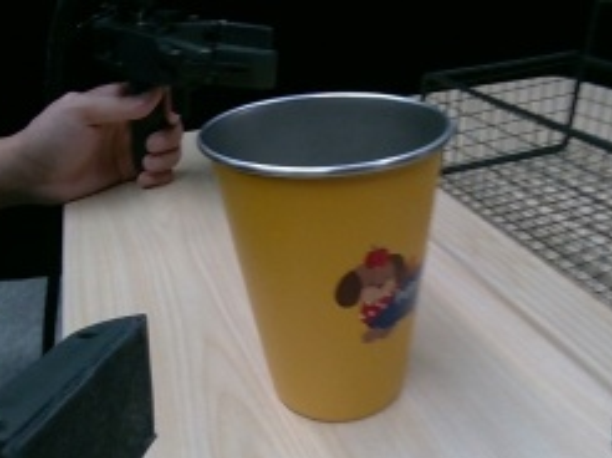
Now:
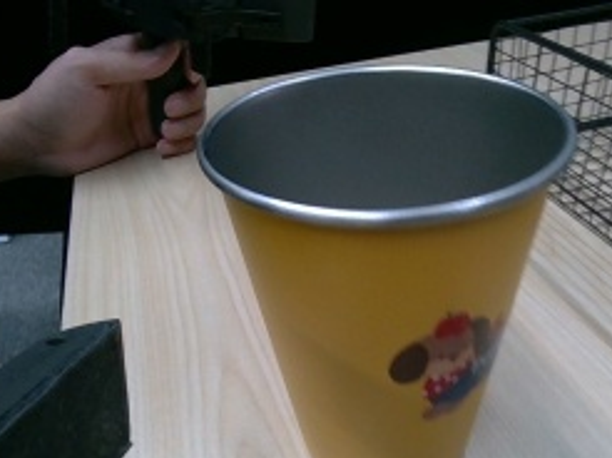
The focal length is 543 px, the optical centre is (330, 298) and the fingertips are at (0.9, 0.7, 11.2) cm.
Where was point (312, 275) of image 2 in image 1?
[279, 217]
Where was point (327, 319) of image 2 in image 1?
[289, 254]
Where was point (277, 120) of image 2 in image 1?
[252, 127]
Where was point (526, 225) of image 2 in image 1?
[425, 182]
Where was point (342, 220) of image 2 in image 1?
[299, 172]
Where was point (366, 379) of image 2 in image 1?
[319, 305]
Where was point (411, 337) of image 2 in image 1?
[348, 266]
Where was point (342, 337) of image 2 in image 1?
[300, 268]
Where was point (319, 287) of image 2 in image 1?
[284, 227]
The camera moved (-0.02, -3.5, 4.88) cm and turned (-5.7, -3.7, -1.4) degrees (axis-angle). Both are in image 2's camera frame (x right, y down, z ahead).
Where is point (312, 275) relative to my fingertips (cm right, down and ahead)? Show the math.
Match in image 1: (279, 217)
Lens distortion: small
Corrected for the turn = (279, 217) rotated by (5.7, 3.7, 1.4) degrees = (316, 160)
Shift in y = 160 - 275 = -115 px
Pixels from centre = 160 - 298 = -138 px
Depth = (focal length · move down - pixels from centre · move ahead) / shift = (543 · (-3.5) - (-138) · 4.88) / (-115) = (-1900.5 - (-673.44)) / (-115) = -1227.06 / (-115) = 10.7 cm
Right of the camera = (x - centre x) · depth / focal length = (312 - 330) · 10.7 / 543 = -0.4 cm
Down from the camera = (y - centre y) · depth / focal length = (275 - 298) · 10.7 / 543 = -0.5 cm
Offset = (right, down, depth) - fingertips = (-0.4, -0.5, 10.7) - (0.9, 0.7, 11.2) = (-1.3, -1.2, -0.5) cm
Between the fingers? maybe
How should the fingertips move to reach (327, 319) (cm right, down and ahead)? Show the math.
Match in image 1: (289, 254)
Lens distortion: small
Corrected for the turn = (289, 254) rotated by (5.7, 3.7, 1.4) degrees = (326, 199)
Shift in y = 199 - 319 = -120 px
Pixels from centre = 199 - 298 = -99 px
Depth = (focal length · move down - pixels from centre · move ahead) / shift = (543 · (-3.5) - (-99) · 4.88) / (-120) = (-1900.5 - (-483.12)) / (-120) = -1417.38 / (-120) = 11.8 cm
Right of the camera = (x - centre x) · depth / focal length = (327 - 330) · 11.8 / 543 = -0.1 cm
Down from the camera = (y - centre y) · depth / focal length = (319 - 298) · 11.8 / 543 = 0.5 cm
Offset = (right, down, depth) - fingertips = (-0.1, 0.5, 11.8) - (0.9, 0.7, 11.2) = (-1.0, -0.2, 0.6) cm
Between the fingers? maybe
